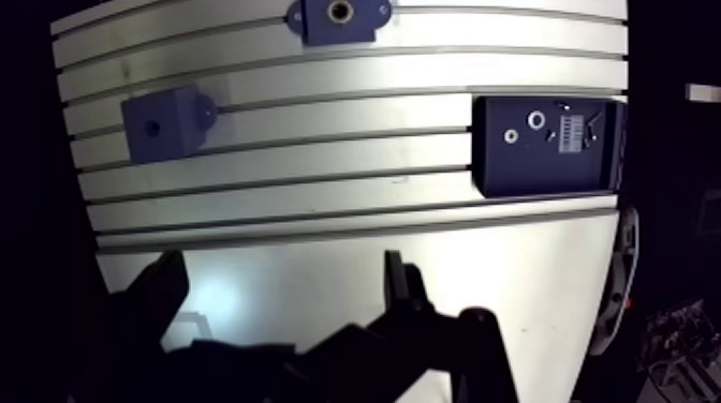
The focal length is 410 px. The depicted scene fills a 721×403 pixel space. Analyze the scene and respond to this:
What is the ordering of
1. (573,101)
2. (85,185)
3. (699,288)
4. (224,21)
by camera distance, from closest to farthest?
1. (224,21)
2. (573,101)
3. (85,185)
4. (699,288)

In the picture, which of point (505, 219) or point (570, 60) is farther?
point (505, 219)

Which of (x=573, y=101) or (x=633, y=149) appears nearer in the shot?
(x=573, y=101)

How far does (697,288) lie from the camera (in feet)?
5.74

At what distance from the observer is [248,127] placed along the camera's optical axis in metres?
0.48

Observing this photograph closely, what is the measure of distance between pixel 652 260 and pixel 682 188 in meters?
0.40

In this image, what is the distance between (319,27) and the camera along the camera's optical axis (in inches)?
16.53

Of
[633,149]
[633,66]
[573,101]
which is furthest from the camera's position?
[633,149]

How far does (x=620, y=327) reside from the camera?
179.6 cm

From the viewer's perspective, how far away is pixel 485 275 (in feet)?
1.84

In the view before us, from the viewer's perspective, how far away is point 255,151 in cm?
49.7

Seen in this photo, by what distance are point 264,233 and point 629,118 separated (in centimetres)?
156.2

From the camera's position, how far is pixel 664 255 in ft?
5.42

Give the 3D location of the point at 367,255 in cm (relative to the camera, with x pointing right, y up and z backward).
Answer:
(1.5, -5.6, -54.1)

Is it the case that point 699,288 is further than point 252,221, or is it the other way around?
point 699,288

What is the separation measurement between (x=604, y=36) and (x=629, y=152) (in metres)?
1.29

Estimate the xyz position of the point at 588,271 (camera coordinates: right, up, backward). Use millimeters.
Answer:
(362, -92, -563)

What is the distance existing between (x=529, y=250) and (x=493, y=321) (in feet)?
1.57

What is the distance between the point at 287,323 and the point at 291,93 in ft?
1.06

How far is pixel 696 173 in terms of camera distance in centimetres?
149.3

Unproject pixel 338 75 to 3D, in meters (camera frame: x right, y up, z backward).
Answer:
(-0.021, 0.161, -0.464)

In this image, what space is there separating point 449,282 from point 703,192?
191.4cm

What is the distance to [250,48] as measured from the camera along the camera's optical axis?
0.45 metres
